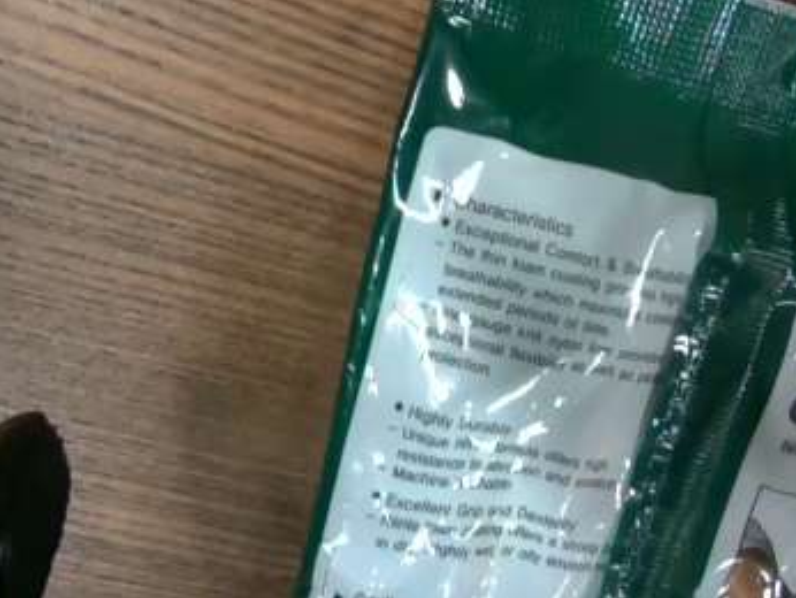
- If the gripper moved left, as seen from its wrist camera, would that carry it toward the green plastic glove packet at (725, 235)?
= no
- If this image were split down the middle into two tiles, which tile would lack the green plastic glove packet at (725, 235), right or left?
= left
